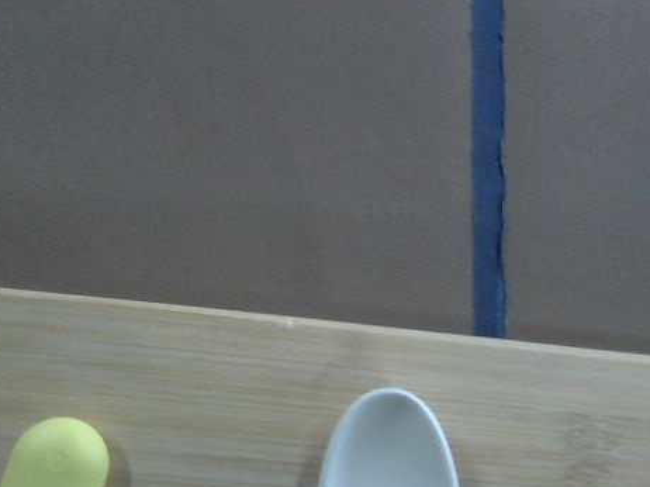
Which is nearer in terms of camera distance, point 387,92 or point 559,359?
point 559,359

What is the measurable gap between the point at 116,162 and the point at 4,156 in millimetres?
31

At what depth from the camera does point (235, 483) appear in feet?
0.515

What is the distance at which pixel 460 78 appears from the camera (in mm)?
192

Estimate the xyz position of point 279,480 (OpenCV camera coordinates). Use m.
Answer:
(-0.011, 0.058, 0.158)

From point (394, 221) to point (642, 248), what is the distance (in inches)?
2.77

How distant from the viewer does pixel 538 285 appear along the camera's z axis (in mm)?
183

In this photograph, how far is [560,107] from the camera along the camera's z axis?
192 mm

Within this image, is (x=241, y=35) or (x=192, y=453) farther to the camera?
(x=241, y=35)

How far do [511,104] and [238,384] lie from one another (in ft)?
0.363

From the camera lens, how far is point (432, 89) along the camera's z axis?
19.2 centimetres

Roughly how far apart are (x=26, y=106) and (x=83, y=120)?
0.017 meters

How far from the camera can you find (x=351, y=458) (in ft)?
0.492

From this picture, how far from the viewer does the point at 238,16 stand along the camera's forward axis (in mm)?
193

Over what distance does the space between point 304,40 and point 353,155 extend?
0.038 m

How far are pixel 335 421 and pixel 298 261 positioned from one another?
0.149ft

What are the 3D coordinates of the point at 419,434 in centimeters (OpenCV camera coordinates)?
(2.2, 4.5, 15.3)

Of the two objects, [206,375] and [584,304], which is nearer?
[206,375]

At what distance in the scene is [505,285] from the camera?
0.182 m

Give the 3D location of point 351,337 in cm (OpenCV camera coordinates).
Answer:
(0.7, 2.4, 16.4)

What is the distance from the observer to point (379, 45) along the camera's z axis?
0.634 feet
